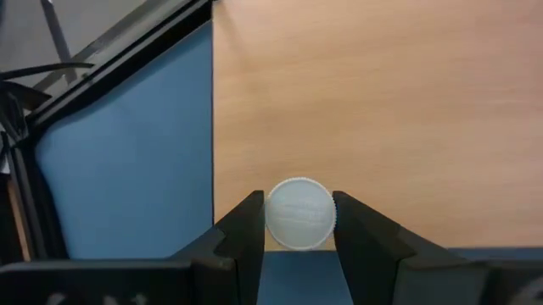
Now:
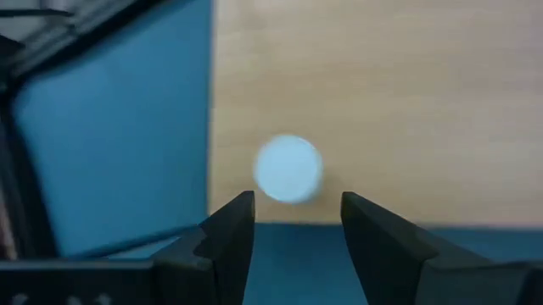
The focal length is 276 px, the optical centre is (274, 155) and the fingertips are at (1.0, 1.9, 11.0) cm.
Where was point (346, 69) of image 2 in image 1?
[339, 106]
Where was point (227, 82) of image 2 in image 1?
[226, 122]
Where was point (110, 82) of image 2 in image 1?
[121, 124]
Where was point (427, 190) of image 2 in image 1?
[426, 216]
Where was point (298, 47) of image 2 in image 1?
[291, 87]
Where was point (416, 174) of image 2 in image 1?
[414, 201]
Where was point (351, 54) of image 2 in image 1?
[343, 92]
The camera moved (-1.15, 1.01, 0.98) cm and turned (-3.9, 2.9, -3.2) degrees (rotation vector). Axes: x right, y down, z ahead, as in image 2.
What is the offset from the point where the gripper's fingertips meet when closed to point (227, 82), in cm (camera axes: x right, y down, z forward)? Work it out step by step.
In image 1: (226, 122)
Lens distortion: small
Without the rotation = (226, 122) rotated by (3.9, -2.9, 3.2) degrees = (213, 99)
Shift in y = 99 - 82 = 17 px
Pixels from centre = 99 - 155 = -56 px
Depth = (focal length * move down - pixels from centre * move ahead) / shift = (276 * 1.01 - (-56) * 0.98) / 17 = (278.76 - (-54.88)) / 17 = 333.64 / 17 = 19.6 cm
Right of the camera = (x - centre x) * depth / focal length = (227 - 274) * 19.6 / 276 = -3.3 cm
Down from the camera = (y - centre y) * depth / focal length = (82 - 155) * 19.6 / 276 = -5.2 cm
Offset = (right, down, depth) - fingertips = (-3.3, -5.2, 19.6) - (1.0, 1.9, 11.0) = (-4.3, -7.1, 8.6) cm
Between the fingers? no
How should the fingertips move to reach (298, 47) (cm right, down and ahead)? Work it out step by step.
In image 1: (291, 87)
Lens distortion: small
Without the rotation = (291, 87) rotated by (3.9, -2.9, 3.2) degrees = (282, 68)
Shift in y = 68 - 47 = 21 px
Pixels from centre = 68 - 155 = -87 px
Depth = (focal length * move down - pixels from centre * move ahead) / shift = (276 * 1.01 - (-87) * 0.98) / 21 = (278.76 - (-85.26)) / 21 = 364.02 / 21 = 17.3 cm
Right of the camera = (x - centre x) * depth / focal length = (298 - 274) * 17.3 / 276 = 1.5 cm
Down from the camera = (y - centre y) * depth / focal length = (47 - 155) * 17.3 / 276 = -6.8 cm
Offset = (right, down, depth) - fingertips = (1.5, -6.8, 17.3) - (1.0, 1.9, 11.0) = (0.5, -8.7, 6.3) cm
Between the fingers? no
